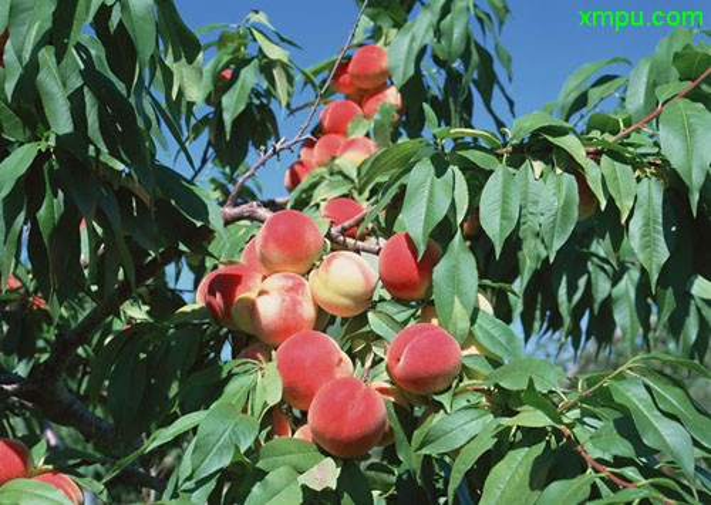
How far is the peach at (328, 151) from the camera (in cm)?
199.1
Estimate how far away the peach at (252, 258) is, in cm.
127.1
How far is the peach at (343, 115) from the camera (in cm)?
208.6
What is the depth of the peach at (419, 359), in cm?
97.9
